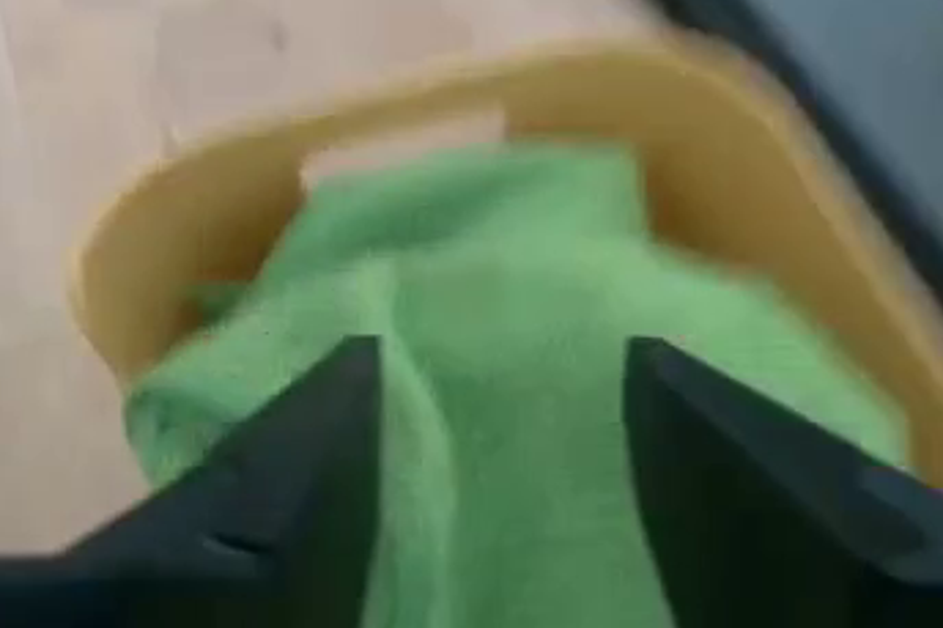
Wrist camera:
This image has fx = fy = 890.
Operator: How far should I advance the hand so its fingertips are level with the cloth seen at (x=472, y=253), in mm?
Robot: 41 millimeters.
